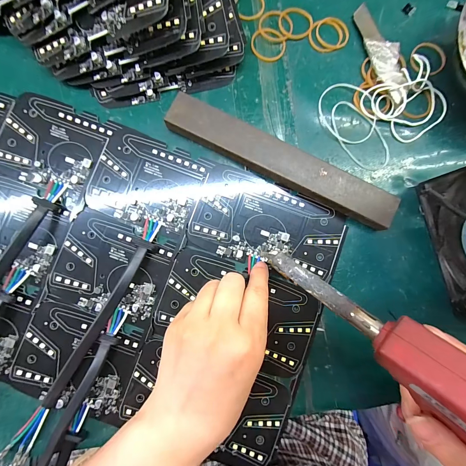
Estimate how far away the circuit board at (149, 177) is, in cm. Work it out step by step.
Endpoints: (97, 161), (195, 204)
Actual size ≈ 9.4 cm
Size in pixels = √((195 − 97)² + (204 − 161)²) = 107 px
Focal length ≈ 260 px
Depth = focal length × actual size / size in pixels = 260 × 9.4 / 107 = 22.8 cm
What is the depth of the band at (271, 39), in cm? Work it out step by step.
Endpoints: (250, 44), (286, 44)
Actual size ≈ 3.4 cm
Size in pixels = 286 − 250 = 36 px
Depth = focal length × actual size / size in pixels = 260 × 3.4 / 36 = 24.6 cm
